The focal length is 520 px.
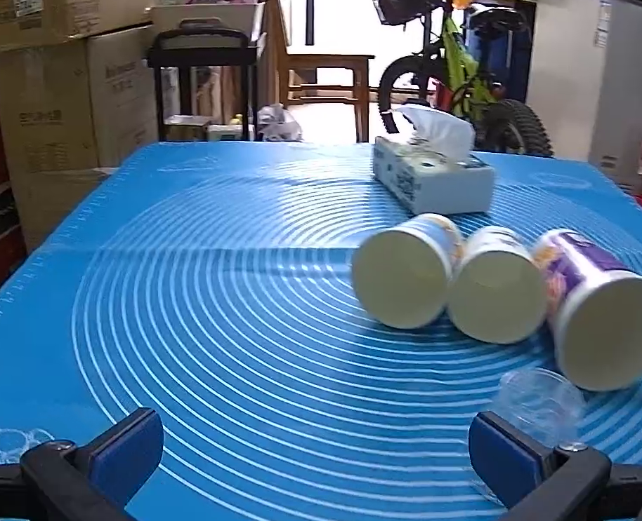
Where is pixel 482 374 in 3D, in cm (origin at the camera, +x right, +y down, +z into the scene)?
(10.1, 7.0, 31.1)

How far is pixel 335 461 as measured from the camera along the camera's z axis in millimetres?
250

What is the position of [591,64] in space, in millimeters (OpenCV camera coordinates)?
(807, -600, 1354)

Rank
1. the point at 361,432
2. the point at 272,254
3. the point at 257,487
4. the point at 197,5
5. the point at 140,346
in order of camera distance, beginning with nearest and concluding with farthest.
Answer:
the point at 257,487, the point at 361,432, the point at 140,346, the point at 272,254, the point at 197,5

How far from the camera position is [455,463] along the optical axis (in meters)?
0.248

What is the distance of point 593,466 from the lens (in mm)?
83

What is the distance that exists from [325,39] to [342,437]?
3.060 m

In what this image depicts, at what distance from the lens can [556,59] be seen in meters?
1.602

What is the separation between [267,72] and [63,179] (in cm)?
128.4

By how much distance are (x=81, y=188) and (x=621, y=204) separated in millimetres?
894

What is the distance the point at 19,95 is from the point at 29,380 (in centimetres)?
76.8

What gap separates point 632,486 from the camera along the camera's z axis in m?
0.081

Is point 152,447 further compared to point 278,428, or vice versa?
point 278,428

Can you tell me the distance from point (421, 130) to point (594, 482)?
500 millimetres

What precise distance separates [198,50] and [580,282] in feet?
2.559

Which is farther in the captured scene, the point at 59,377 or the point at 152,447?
the point at 59,377

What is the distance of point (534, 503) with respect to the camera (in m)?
0.073

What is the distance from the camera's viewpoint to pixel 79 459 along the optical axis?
10.0 cm

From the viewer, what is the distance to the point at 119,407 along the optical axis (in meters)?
0.278

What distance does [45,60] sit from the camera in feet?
2.610

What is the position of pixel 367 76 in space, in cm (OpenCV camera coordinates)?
(17.9, -71.3, 193.5)

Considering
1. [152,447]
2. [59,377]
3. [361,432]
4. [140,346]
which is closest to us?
[152,447]
